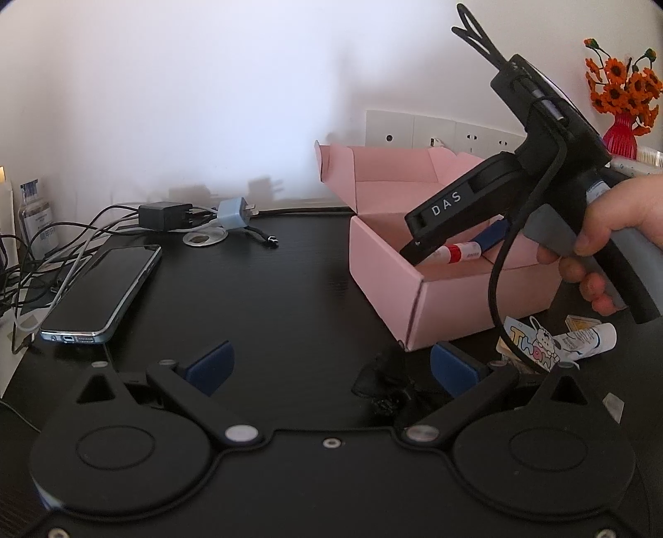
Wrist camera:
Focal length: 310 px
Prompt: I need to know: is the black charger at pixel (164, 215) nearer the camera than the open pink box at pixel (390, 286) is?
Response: No.

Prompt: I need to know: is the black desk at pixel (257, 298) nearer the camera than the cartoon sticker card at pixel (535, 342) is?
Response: No.

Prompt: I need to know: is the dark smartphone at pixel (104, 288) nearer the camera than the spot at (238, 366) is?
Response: No.

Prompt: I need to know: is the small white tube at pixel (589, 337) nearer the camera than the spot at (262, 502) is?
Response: No.

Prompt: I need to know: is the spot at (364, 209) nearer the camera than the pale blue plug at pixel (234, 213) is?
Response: Yes.

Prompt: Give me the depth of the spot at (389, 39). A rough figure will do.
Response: 15 inches.

